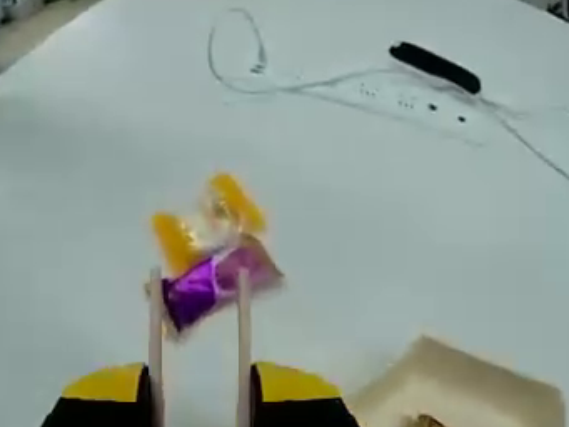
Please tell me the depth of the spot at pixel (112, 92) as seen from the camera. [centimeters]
The depth is 46 cm.

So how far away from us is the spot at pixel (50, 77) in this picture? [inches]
Depth: 20 in.

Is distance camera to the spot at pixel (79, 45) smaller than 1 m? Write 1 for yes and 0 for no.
1

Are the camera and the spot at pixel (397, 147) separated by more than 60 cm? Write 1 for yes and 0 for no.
0

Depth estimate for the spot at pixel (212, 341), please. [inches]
That's 10 in.

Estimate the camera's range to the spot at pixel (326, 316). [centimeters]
Roughly 26 cm.

